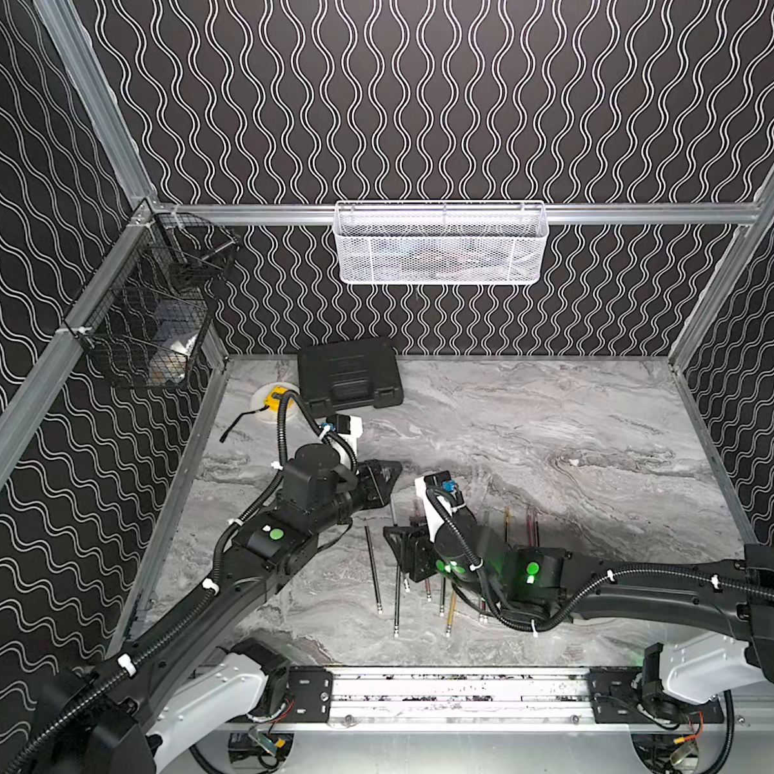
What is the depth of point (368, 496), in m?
0.693
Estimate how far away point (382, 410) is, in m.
1.114
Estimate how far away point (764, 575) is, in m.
0.442
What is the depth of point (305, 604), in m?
0.852
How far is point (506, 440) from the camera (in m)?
1.073
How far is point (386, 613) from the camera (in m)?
0.842
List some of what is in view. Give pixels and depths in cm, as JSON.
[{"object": "dark grey pencil", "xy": [372, 564], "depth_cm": 89.1}, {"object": "black plastic tool case", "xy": [360, 373], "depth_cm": 114.1}]
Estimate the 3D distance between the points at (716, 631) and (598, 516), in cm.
51.1
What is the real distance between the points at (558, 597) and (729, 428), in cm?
76.9
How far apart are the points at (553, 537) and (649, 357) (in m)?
0.612
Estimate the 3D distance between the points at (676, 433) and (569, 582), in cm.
70.1
